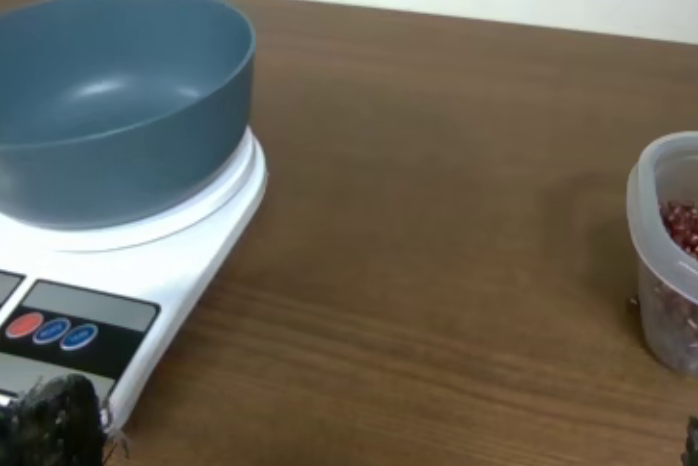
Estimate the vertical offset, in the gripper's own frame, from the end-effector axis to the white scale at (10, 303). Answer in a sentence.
It's 10.1 cm down.
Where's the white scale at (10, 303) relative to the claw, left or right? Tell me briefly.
The white scale at (10, 303)? left.
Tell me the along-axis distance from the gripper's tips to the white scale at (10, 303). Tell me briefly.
Close to 16.9 cm.
